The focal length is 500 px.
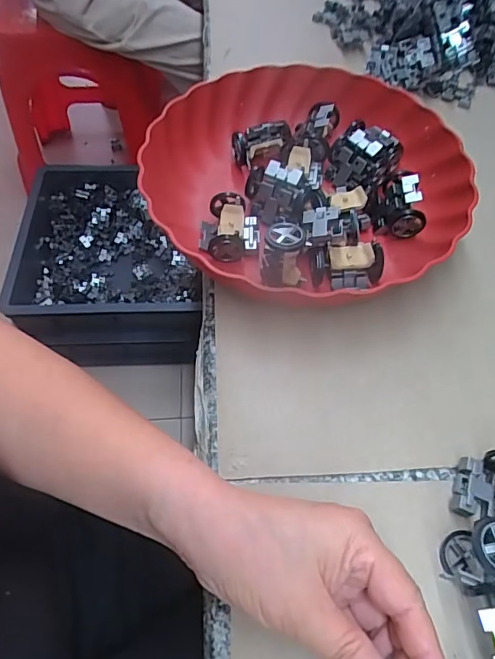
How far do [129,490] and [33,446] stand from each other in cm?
6.1

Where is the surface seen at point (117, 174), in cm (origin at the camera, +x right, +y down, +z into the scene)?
(-32.3, -38.4, 123.7)

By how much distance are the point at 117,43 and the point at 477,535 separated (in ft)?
3.91

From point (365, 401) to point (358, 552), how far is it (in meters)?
0.12

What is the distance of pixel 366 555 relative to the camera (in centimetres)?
22.2

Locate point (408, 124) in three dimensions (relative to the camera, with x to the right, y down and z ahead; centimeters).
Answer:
(14.0, -17.9, 43.3)

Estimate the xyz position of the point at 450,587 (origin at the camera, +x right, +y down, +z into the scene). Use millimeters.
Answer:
(110, 140, 269)

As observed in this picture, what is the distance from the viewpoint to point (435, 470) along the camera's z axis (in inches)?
11.98

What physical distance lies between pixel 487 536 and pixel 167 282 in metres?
0.95

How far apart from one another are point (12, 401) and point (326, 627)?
19.3 centimetres

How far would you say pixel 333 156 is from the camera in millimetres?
427

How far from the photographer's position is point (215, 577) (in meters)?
0.23

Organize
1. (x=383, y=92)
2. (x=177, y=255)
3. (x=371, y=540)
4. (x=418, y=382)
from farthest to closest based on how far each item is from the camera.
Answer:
(x=177, y=255), (x=383, y=92), (x=418, y=382), (x=371, y=540)

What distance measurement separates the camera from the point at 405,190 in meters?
0.38

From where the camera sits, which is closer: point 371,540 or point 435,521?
point 371,540

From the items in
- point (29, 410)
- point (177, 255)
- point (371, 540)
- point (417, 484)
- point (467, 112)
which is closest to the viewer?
point (371, 540)

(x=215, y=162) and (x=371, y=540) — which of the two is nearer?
(x=371, y=540)

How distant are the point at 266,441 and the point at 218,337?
0.268ft

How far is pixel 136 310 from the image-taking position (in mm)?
1000

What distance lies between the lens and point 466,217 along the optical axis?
1.169ft

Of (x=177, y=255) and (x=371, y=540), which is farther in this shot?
(x=177, y=255)

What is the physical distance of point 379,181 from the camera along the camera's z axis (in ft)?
1.37

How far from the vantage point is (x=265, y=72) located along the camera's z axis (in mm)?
446
